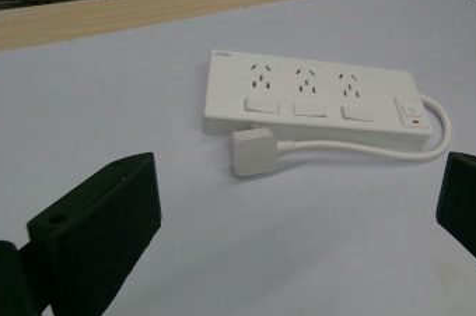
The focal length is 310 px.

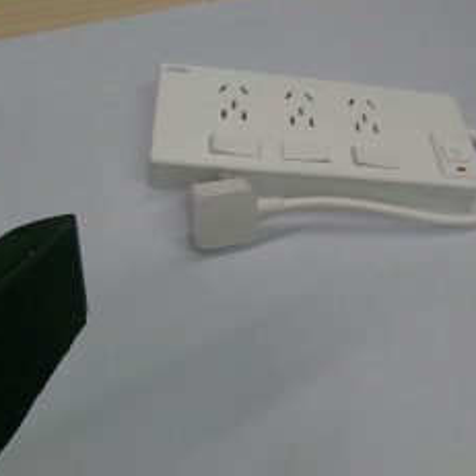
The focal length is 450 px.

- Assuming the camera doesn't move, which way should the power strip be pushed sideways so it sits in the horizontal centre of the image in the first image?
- left
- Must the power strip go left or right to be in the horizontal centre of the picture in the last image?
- left
